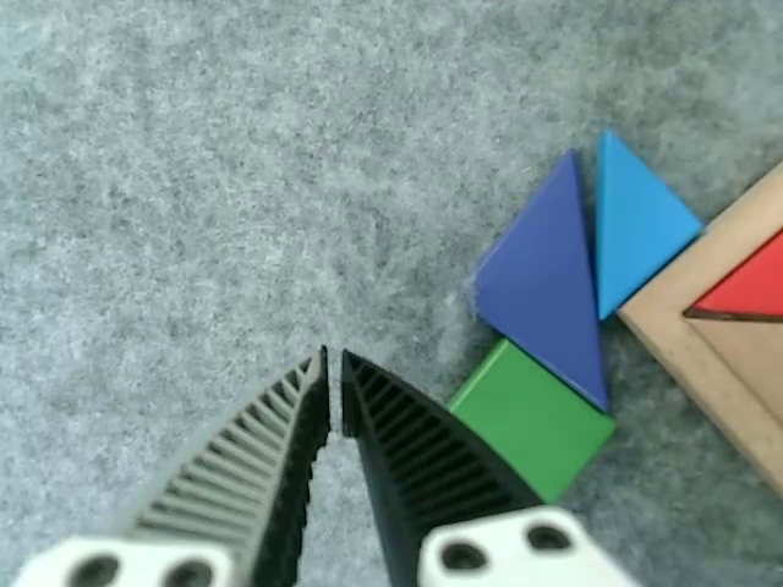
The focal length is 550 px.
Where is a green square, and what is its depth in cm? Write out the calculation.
Pixel: (532, 416)
Endpoints: (473, 373), (584, 465)
Size in pixels = √((584 − 473)² + (465 − 373)²) = 144 px
Physical size ≈ 3.5 cm
Depth = focal length × physical size / size in pixels = 550 × 3.5 / 144 = 13.4 cm
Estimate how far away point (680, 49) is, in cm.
14.4
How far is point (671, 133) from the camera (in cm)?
14.4
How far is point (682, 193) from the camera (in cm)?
14.4
